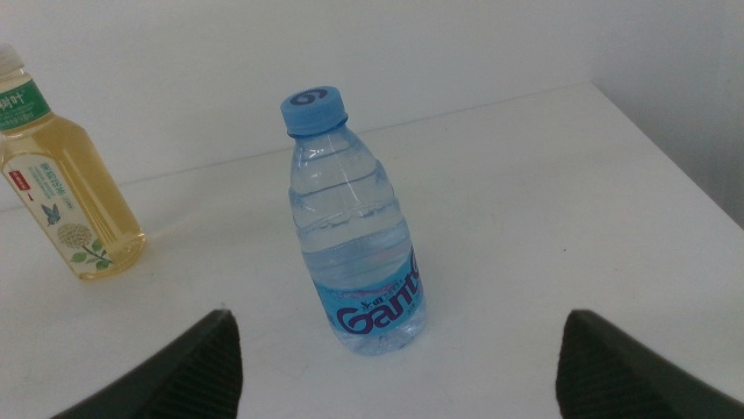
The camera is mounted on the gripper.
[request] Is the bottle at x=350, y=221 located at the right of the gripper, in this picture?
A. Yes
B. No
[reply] B
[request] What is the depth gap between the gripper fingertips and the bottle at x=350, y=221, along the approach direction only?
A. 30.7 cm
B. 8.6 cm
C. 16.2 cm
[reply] C
